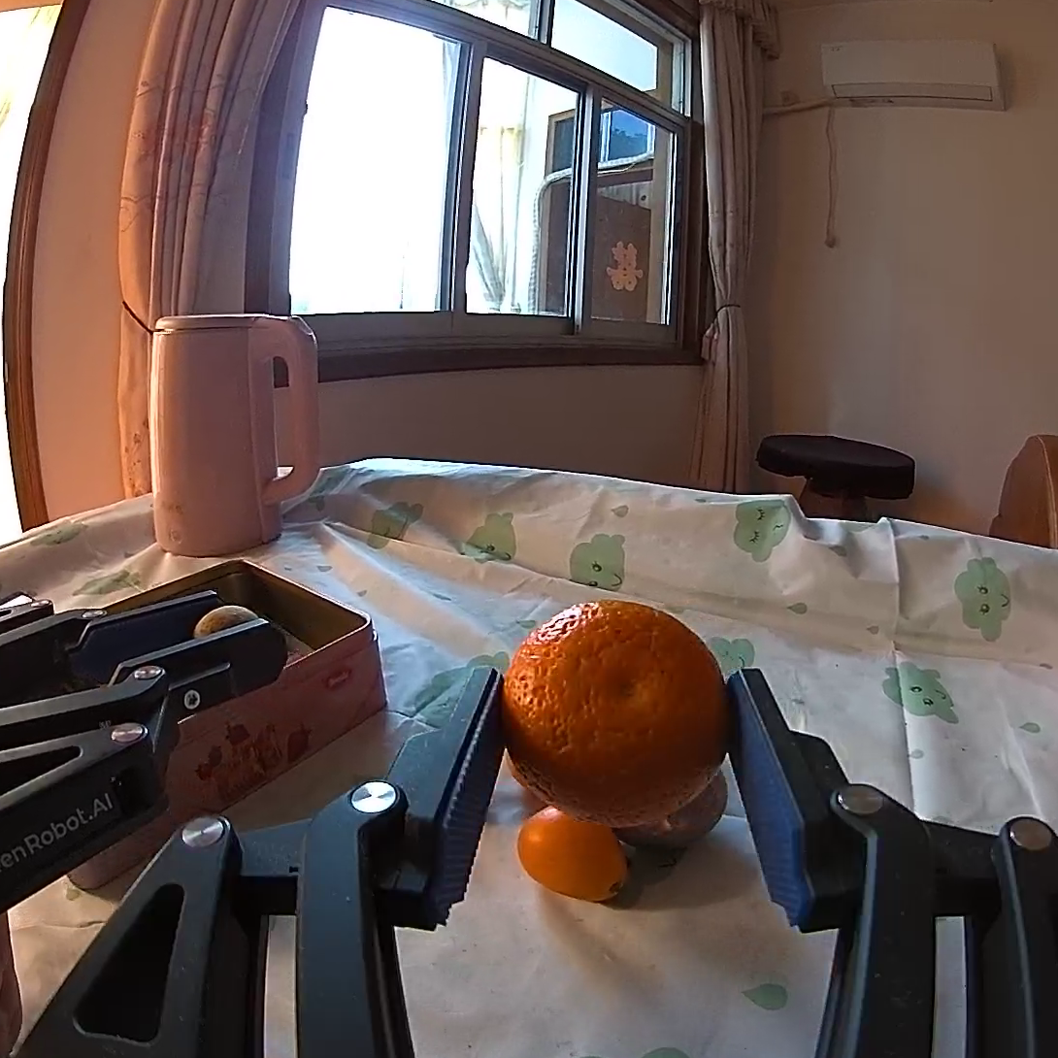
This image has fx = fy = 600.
**Tell me: is the big orange at <612, 693> closer to or farther from the camera than the small orange at <569, 855>?**
closer

**To get the big orange at <612, 693> onto the small orange at <569, 855>, is the required image direction down or up?**
down

**Is the big orange at <612, 693> narrow enough for a 0.023 meters grip? Return a boolean.**
false

